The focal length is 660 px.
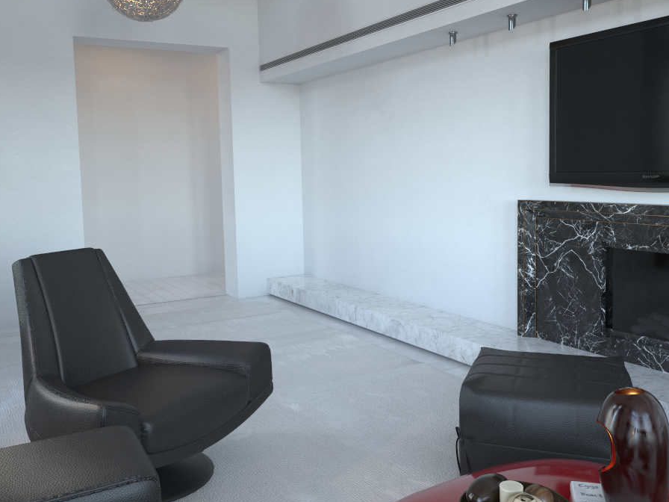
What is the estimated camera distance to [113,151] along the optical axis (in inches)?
265

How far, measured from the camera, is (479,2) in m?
3.37

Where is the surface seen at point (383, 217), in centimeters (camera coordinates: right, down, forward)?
(37, -25, 497)

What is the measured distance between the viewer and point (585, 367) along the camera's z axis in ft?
7.93

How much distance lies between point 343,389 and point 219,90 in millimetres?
3463

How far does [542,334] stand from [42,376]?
8.38 feet

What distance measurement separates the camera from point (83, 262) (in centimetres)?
263

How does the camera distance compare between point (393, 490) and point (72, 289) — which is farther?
point (72, 289)

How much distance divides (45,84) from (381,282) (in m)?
2.93

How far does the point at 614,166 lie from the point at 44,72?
403cm

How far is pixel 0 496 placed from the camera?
147cm

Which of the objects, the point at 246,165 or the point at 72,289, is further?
the point at 246,165

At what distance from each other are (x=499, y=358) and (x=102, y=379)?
151 centimetres

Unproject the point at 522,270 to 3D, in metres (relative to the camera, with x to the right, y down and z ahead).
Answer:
(1.05, 0.11, 3.70)

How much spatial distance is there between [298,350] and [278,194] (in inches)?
86.3

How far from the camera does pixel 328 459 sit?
2.57 meters

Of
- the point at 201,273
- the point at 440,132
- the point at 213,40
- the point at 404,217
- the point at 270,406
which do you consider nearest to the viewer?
the point at 270,406

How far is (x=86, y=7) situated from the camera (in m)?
4.99

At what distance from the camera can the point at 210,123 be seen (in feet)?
23.7

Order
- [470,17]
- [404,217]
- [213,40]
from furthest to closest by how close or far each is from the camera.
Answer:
[213,40] → [404,217] → [470,17]

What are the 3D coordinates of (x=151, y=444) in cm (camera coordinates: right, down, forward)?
(-57, 60, 207)

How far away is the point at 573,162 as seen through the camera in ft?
10.8

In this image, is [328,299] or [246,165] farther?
[246,165]
